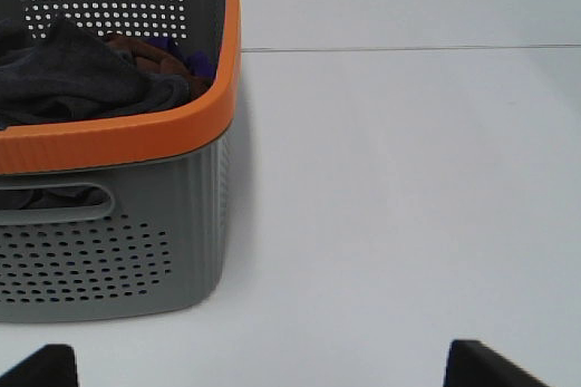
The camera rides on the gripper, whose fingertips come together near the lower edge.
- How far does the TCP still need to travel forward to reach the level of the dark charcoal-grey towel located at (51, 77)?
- Roughly 0.363 m ahead of the tips.
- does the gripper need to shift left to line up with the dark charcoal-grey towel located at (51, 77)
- yes
